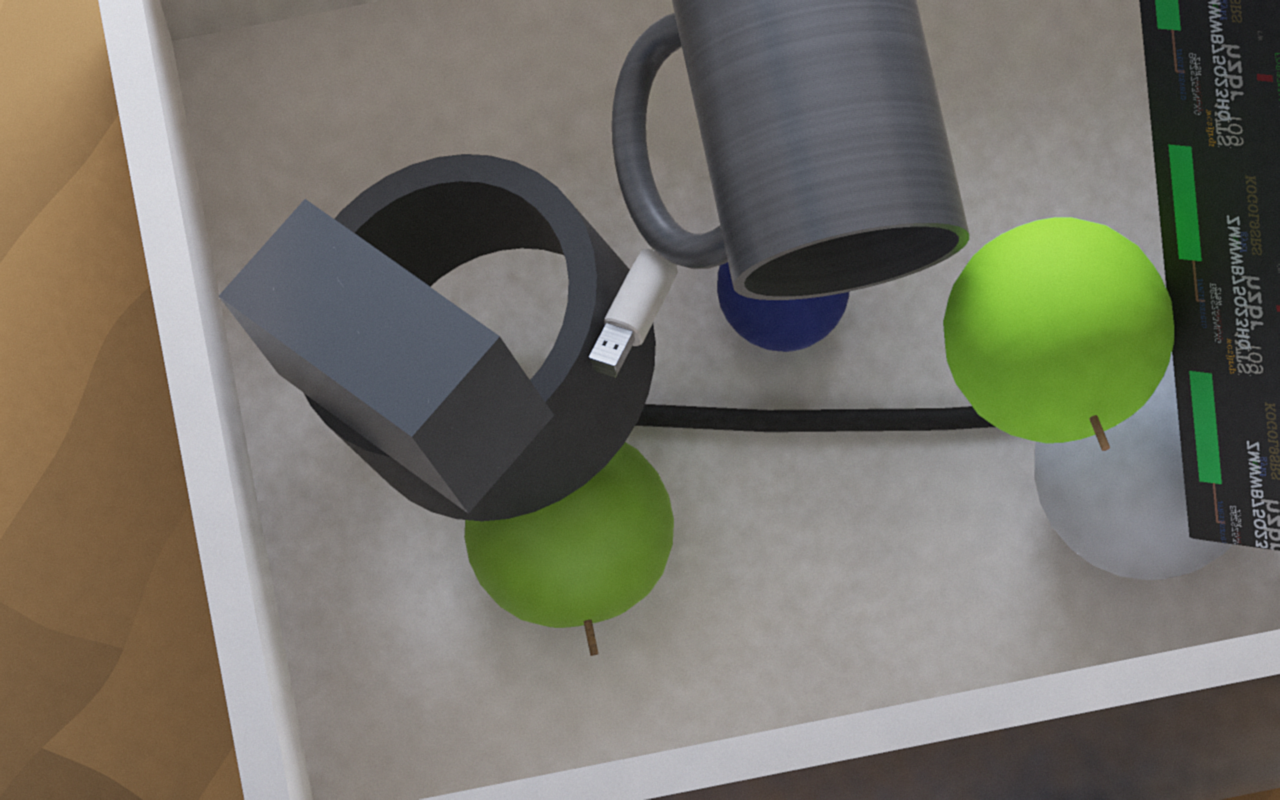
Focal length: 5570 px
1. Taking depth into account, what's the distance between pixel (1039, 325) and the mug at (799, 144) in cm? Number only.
8
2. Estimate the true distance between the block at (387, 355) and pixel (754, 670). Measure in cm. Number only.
19
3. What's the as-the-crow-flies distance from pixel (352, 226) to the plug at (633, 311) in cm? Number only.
9
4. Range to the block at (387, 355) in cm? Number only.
150
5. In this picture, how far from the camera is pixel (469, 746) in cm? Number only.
162
